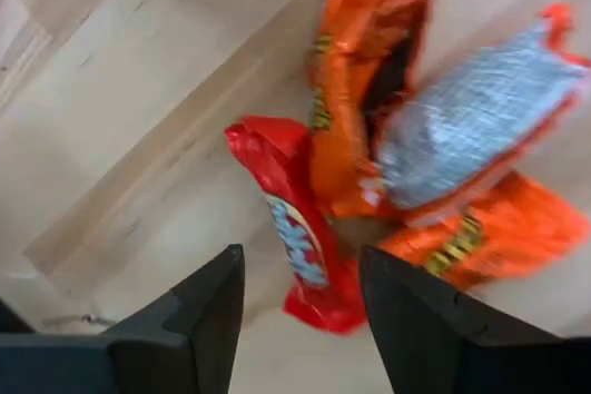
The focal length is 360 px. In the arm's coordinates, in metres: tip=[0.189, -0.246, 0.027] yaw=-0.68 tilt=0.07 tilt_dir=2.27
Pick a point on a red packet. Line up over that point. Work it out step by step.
Red packet: pixel (294, 234)
Where the gripper would land: (302, 240)
Error right in the image ~ -0.003 m
Error up in the image ~ 0.002 m
Image right, in the arm's axes = (cos(yaw), sin(yaw)) = (cos(-0.68), sin(-0.68)) = (0.778, -0.629)
Image up, in the arm's axes = (-sin(yaw), cos(yaw)) = (0.629, 0.778)
Move = error right * image right + error up * image up = -0.003 * (0.778, -0.629) + 0.002 * (0.629, 0.778) = (-0.001, 0.003) m
Target = tip + move = (0.189, -0.246) + (-0.001, 0.003) = (0.188, -0.243) m
Distance to move = sqrt((-0.001)**2 + 0.003**2) = 0.003 m
Lined up already (within 0.02 m)? 0.003 < 0.02, so yes
